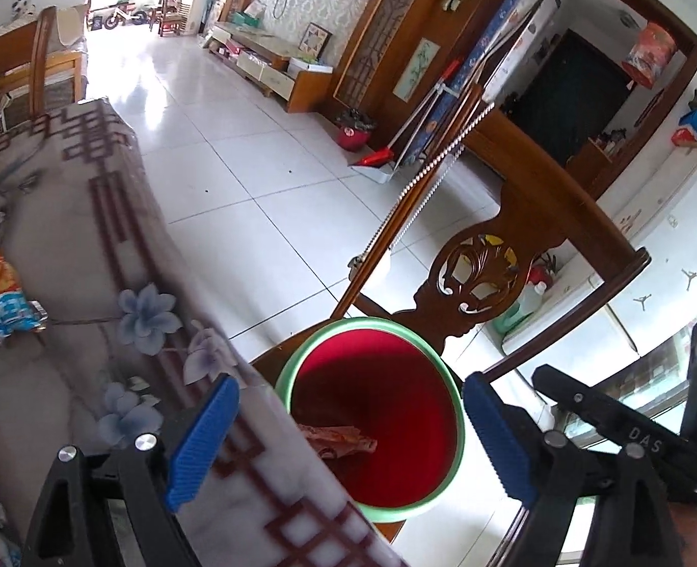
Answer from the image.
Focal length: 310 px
<question>Between the point at column 327, row 339 and the point at column 335, row 161, what's the distance? [feet]</question>
<answer>5.9 feet</answer>
<question>Which object has the greater depth, the point at column 408, row 383 or the point at column 327, row 339?</question>
<answer>The point at column 408, row 383</answer>
<question>Of the two, the point at column 252, row 218 and the point at column 283, row 150, which one is farther back?</question>
<answer>The point at column 283, row 150</answer>
<question>In this picture, how far from the camera is the point at column 609, row 385? [feet]</question>
<answer>3.6 feet</answer>
<question>Quick one: depth of the point at column 137, row 101? [feet]</question>
<answer>5.4 feet</answer>
